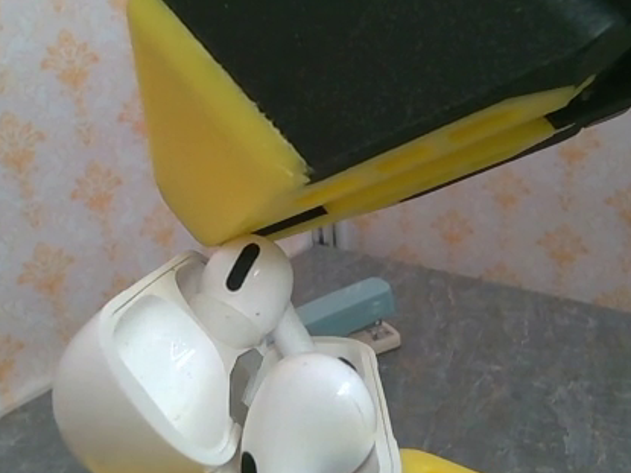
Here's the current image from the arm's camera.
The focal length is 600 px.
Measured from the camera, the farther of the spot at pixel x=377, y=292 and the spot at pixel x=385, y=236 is the spot at pixel x=385, y=236.
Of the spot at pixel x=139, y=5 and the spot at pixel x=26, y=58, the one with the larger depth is the spot at pixel x=26, y=58.
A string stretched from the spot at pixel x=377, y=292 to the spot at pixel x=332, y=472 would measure 0.49 m.
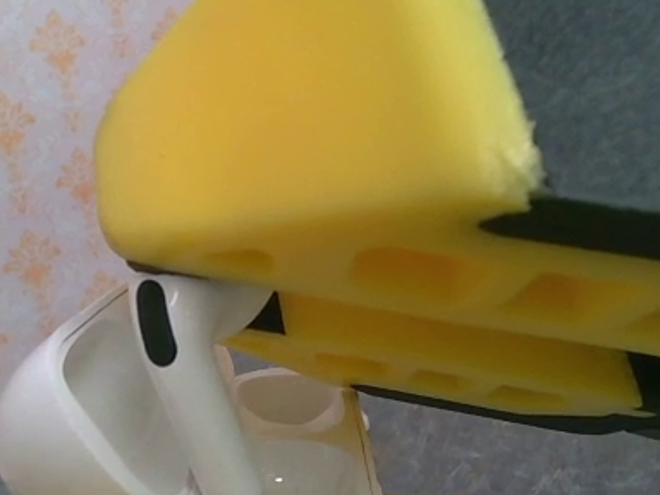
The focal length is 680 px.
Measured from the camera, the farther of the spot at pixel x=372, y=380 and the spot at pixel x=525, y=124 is the spot at pixel x=372, y=380.
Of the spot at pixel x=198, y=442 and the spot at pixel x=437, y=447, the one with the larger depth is the spot at pixel x=437, y=447.
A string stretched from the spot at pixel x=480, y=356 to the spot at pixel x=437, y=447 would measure 0.52 m.
